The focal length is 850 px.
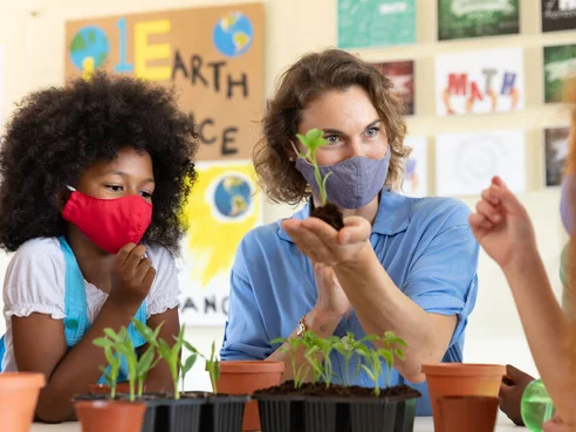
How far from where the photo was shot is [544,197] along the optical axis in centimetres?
278

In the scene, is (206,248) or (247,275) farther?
(206,248)

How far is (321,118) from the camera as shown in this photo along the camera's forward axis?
178cm

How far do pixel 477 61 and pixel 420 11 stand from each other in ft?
0.89

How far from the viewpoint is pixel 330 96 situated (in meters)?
1.80

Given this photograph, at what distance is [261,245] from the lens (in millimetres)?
1922

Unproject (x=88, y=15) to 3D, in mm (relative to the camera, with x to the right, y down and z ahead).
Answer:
(-801, -803, 3427)

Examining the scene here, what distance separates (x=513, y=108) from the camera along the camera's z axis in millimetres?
2813

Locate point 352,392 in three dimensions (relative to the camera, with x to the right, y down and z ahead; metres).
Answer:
(0.08, 0.22, 1.06)

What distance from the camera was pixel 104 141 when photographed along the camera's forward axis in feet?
5.84

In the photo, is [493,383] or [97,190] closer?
[493,383]

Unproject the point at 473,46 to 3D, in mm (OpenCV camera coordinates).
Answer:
(630, -577, 2882)

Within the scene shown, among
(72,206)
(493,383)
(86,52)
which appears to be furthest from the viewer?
(86,52)

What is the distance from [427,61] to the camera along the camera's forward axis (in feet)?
9.62

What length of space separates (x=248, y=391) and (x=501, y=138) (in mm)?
1882

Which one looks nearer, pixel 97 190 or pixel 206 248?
pixel 97 190

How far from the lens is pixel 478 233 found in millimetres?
1022

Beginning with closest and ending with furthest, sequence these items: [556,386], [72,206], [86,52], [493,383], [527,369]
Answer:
[556,386], [493,383], [72,206], [527,369], [86,52]

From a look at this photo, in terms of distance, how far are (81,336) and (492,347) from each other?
1.57 meters

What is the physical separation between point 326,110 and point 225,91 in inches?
58.8

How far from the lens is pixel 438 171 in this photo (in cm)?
290

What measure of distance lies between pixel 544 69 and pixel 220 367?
6.50ft

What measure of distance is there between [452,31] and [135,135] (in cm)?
147
